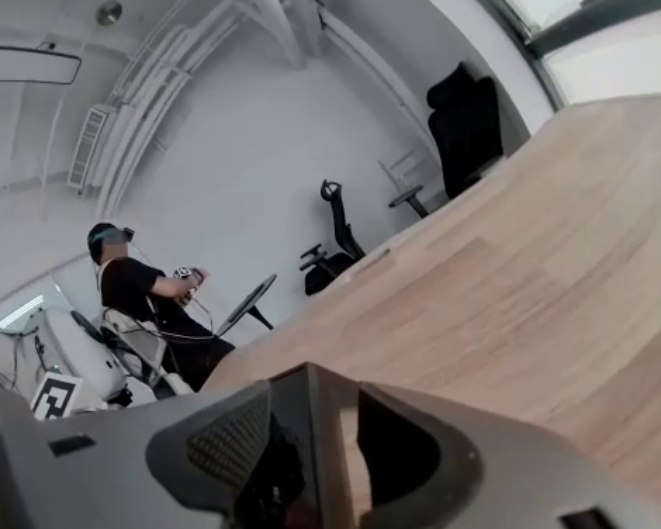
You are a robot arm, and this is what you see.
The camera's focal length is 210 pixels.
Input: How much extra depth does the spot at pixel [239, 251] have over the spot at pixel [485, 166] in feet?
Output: 5.0 ft.
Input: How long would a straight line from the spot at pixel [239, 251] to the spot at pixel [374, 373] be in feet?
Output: 7.4 ft.
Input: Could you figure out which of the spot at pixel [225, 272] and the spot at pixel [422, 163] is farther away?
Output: The spot at pixel [225, 272].
